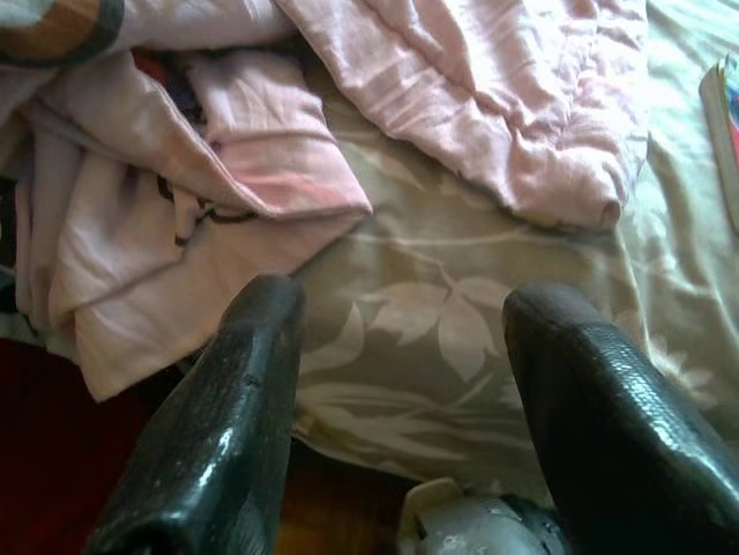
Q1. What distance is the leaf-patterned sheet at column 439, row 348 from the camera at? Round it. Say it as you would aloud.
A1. twenty-six centimetres

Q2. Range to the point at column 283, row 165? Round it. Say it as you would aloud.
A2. twenty-four centimetres

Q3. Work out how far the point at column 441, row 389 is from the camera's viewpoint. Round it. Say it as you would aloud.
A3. twenty-eight centimetres

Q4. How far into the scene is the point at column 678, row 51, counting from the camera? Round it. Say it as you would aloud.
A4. thirty-six centimetres

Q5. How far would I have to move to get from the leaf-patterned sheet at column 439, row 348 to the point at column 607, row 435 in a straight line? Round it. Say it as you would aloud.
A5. twenty centimetres

